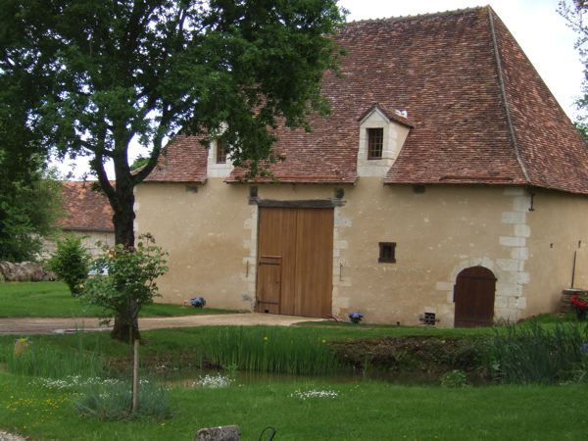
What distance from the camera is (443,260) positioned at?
2023 centimetres

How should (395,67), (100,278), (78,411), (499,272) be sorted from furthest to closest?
(395,67) → (499,272) → (100,278) → (78,411)

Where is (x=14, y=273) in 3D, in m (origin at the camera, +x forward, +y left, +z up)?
(30.61, 10.62, -2.03)

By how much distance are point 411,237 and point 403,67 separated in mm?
5374

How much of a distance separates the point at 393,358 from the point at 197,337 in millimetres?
3868

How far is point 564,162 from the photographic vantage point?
2144 centimetres

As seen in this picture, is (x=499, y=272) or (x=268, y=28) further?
(x=499, y=272)

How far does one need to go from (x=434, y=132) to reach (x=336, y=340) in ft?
25.7

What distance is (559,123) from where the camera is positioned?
22.8 metres

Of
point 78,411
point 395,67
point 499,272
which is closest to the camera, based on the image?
point 78,411

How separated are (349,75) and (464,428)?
1668 centimetres

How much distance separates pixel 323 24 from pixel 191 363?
6592 mm

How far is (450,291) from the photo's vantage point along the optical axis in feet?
66.0

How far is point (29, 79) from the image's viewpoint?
14.0m

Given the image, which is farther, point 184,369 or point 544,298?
point 544,298

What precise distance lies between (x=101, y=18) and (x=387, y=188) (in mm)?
9716

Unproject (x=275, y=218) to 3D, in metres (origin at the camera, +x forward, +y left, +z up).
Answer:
(22.83, 0.51, 0.07)

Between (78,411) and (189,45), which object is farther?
(189,45)

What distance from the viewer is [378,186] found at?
2114 centimetres

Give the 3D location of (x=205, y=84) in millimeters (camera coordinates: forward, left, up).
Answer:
(13078, 1438, 2201)

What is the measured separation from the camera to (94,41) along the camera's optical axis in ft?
46.5

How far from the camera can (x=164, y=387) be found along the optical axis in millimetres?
9461

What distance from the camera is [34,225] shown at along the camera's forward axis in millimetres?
34375
